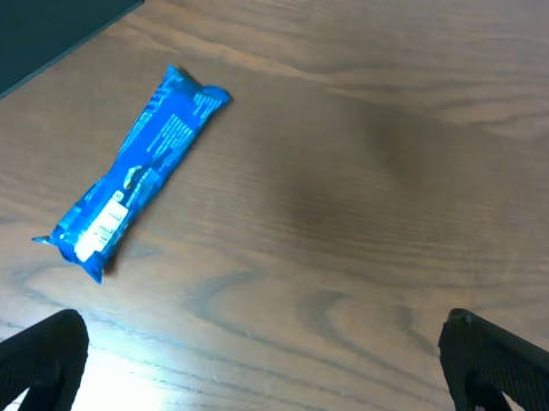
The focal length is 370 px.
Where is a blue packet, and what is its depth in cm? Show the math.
Pixel: (87, 233)
Edges: (66, 261), (195, 81)
Apparent size = √((195 − 66)² + (261 − 81)²) = 221 px
Real size ≈ 16.8 cm
Depth = focal length × real size / apparent size = 370 × 16.8 / 221 = 28.1 cm
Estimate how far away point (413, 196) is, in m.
0.333
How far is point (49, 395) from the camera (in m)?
0.084
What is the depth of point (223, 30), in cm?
35.4
